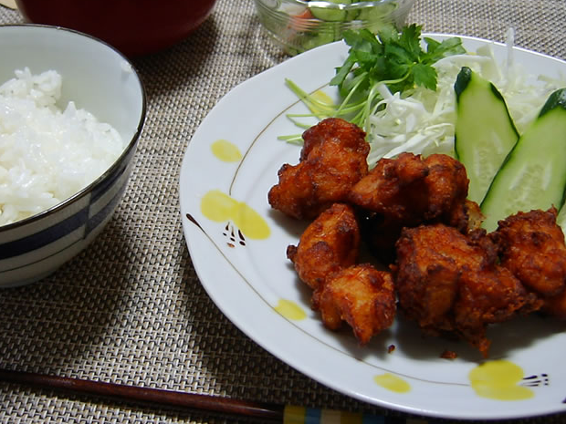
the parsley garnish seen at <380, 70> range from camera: 367 mm
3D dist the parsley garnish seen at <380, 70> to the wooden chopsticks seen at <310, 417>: 156 mm
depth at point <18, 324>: 317 mm
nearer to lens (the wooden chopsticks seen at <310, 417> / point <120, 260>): the wooden chopsticks seen at <310, 417>
